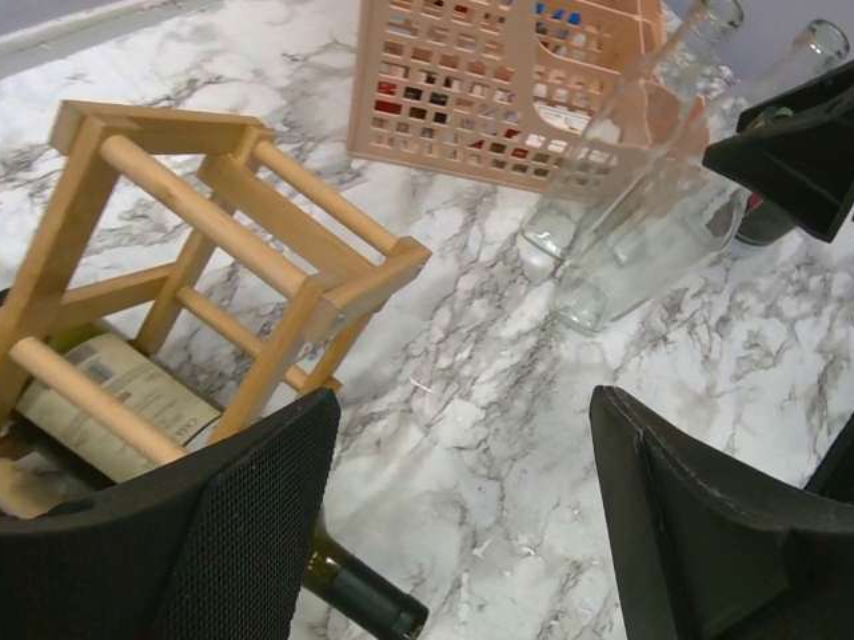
Q1. If you ran np.flipud on the photo, which side would the wine rack located at (110, 136) appear on, right or left?
A1. left

Q2. With sorted(objs, key=lambda o: o.x), would the wine rack located at (110, 136) appear before or after a detection at the image's centre column?
A2. before

